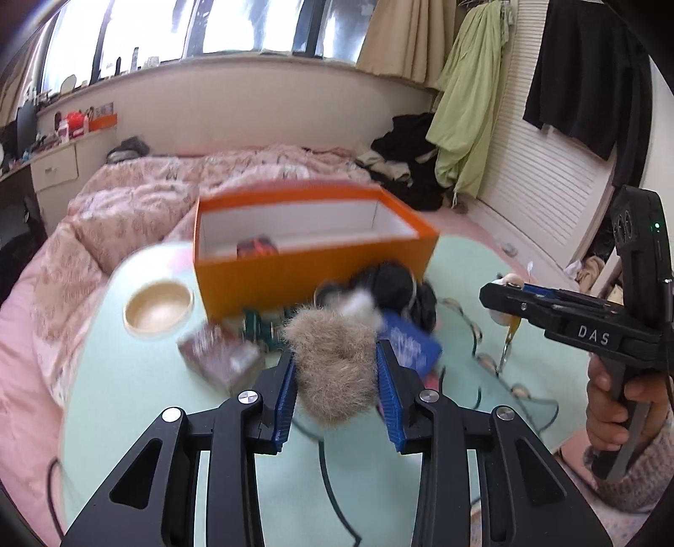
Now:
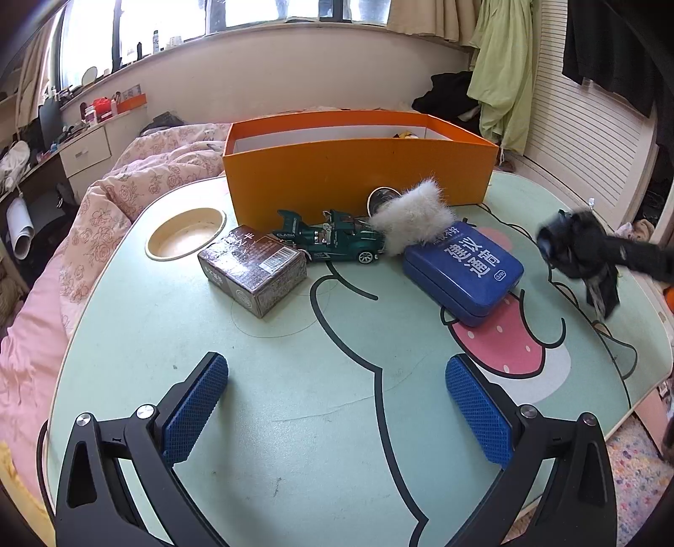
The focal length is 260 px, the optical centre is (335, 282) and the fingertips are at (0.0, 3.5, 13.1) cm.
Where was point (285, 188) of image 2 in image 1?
[247, 287]
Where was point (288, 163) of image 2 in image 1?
[249, 270]
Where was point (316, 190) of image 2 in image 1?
[273, 287]
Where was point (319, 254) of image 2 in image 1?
[274, 346]
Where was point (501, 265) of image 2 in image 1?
[422, 349]
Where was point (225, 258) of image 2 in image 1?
[201, 352]
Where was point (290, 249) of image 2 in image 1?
[252, 349]
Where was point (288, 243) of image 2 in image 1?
[250, 339]
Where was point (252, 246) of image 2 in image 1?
[222, 344]
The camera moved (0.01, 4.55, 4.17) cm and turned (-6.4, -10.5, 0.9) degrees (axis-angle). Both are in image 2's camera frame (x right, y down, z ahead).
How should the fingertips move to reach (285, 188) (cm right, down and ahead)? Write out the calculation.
In image 1: (247, 287)
Lens distortion: too large to triangulate
Estimated depth ≈ 16.6 cm
Right of the camera ≈ -3.4 cm
Down from the camera ≈ -6.4 cm
Offset = (right, down, depth) - fingertips = (-3.4, -6.4, 16.6) - (0.0, 3.5, 13.1) = (-3.4, -9.9, 3.5) cm
Is that point where the fingertips would close? no
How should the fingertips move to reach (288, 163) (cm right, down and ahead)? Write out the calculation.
In image 1: (249, 270)
Lens distortion: too large to triangulate
Estimated depth ≈ 15.2 cm
Right of the camera ≈ -3.0 cm
Down from the camera ≈ -7.6 cm
Offset = (right, down, depth) - fingertips = (-3.0, -7.6, 15.2) - (0.0, 3.5, 13.1) = (-3.0, -11.1, 2.1) cm
Is that point where the fingertips would close? no
